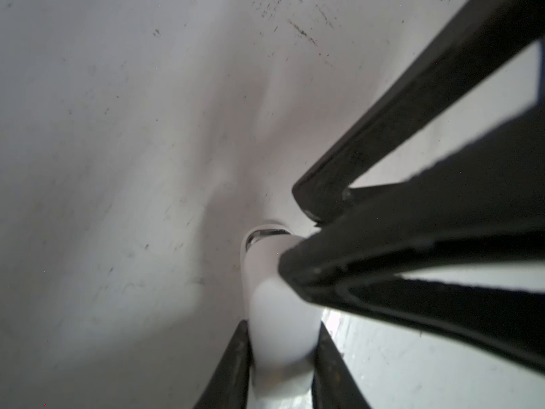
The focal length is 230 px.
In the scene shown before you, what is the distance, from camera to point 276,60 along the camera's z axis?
0.130m

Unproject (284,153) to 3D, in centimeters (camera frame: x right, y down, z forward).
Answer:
(0.7, -2.5, 12.2)

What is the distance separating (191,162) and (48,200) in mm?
59

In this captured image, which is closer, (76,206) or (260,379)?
(260,379)

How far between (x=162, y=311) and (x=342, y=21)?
0.599 feet

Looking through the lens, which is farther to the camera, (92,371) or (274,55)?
(274,55)

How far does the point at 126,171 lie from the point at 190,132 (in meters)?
0.033

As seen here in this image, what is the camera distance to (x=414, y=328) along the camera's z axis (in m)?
0.046

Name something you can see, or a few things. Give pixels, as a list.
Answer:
- stapler [265,269]

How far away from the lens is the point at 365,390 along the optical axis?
11.3 centimetres

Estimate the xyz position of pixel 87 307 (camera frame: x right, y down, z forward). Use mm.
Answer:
(-75, 39, 97)

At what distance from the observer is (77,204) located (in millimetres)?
101

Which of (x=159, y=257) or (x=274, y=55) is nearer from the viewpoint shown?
(x=159, y=257)

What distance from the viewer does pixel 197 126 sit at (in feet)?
0.379

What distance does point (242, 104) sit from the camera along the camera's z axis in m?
0.122

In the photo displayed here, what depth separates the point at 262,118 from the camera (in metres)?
0.123

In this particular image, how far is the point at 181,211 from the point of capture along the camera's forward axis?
0.109 metres

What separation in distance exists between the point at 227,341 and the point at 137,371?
3.6cm
